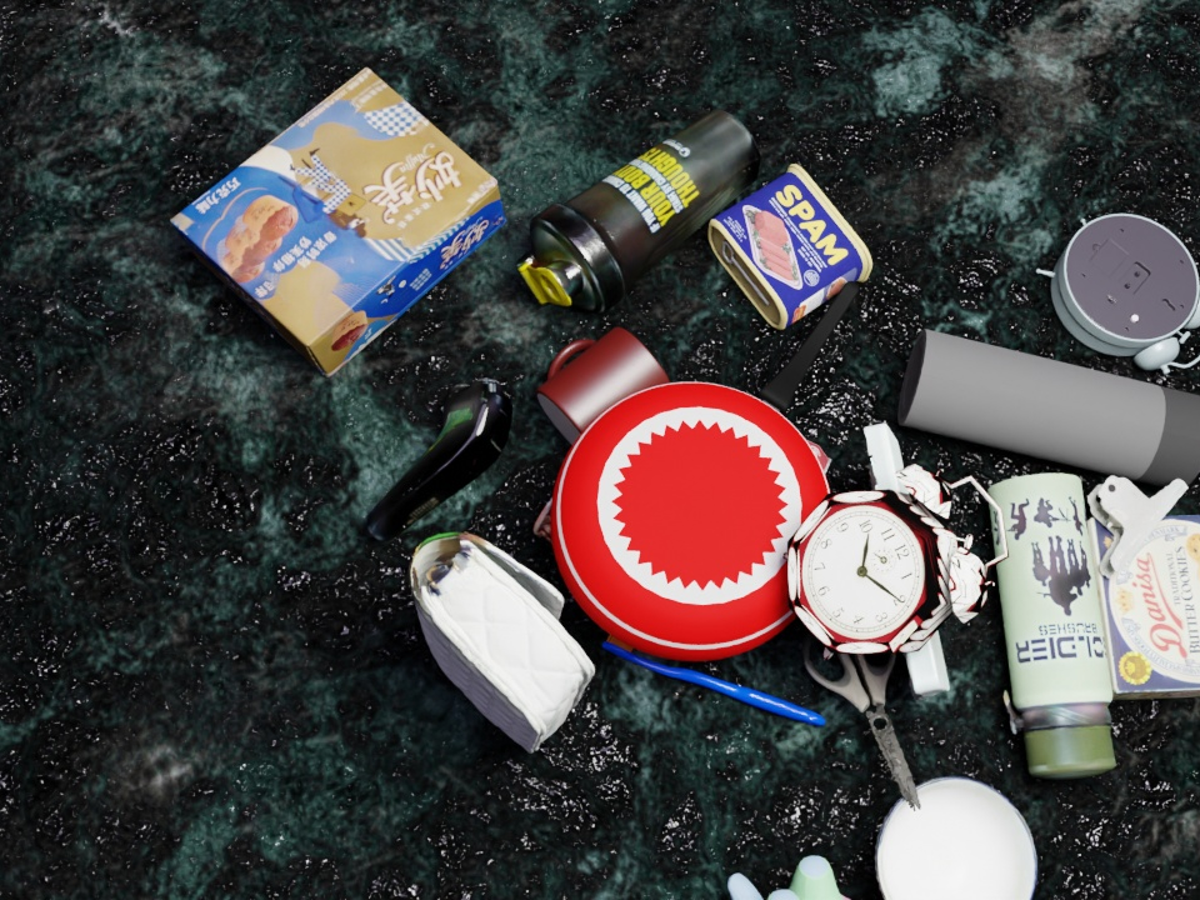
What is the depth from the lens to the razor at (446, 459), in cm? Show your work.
Opposite edges: (495, 380), (382, 542)
Actual span across the view ≈ 15.5 cm
Span in the image = √((495 - 382)² + (542 - 380)²) = 198 px
Focal length ≈ 1150 px
Depth = focal length · actual span / span in the image = 1150 · 15.5 / 198 = 90.0 cm
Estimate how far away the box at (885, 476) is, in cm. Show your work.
Opposite edges: (874, 423), (932, 696)
Actual span across the view ≈ 21.1 cm
Span in the image = √((932 - 874)² + (696 - 423)²) = 279 px
Depth = focal length · actual span / span in the image = 1150 · 21.1 / 279 = 87.0 cm
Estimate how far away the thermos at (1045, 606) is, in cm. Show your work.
Opposite edges: (1045, 472), (1066, 778)
Actual span across the view ≈ 24.2 cm
Span in the image = √((1066 - 1045)² + (778 - 472)²) = 307 px
Depth = focal length · actual span / span in the image = 1150 · 24.2 / 307 = 90.7 cm
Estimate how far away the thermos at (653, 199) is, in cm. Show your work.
Opposite edges: (528, 287), (759, 151)
Actual span across the view ≈ 22.4 cm
Span in the image = √((759 - 528)² + (287 - 151)²) = 268 px
Depth = focal length · actual span / span in the image = 1150 · 22.4 / 268 = 96.1 cm
